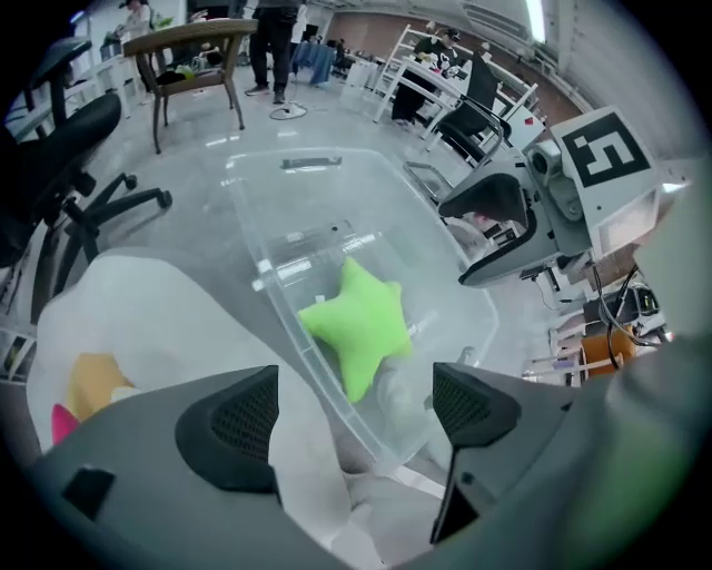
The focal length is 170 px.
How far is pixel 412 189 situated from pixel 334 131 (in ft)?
3.87

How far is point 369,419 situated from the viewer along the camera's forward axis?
0.42 metres

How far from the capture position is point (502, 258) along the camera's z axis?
12.0 cm

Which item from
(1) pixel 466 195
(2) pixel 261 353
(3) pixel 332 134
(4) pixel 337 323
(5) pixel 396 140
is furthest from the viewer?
(5) pixel 396 140

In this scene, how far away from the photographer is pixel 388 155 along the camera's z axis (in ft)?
3.89

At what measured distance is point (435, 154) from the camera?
1770 millimetres

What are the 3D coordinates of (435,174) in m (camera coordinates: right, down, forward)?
(0.709, -1.048, 1.367)

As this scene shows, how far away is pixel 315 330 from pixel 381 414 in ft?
1.13

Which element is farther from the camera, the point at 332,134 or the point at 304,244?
the point at 332,134

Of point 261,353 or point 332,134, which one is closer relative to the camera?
point 261,353

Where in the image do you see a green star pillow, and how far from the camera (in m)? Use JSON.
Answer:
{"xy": [356, 323], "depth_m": 0.385}

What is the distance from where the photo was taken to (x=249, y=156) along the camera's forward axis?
10.78 inches

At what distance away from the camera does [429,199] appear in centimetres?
107.7

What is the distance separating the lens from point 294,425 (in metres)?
0.20

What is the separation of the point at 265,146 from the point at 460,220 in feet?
4.03

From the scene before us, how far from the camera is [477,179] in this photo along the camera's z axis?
0.480 feet

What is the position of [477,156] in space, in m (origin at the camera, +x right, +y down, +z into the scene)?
(0.687, -0.752, 0.732)

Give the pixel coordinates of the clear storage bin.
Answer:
(250, 210)

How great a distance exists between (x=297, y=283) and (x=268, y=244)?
0.17 meters

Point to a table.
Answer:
(188, 50)
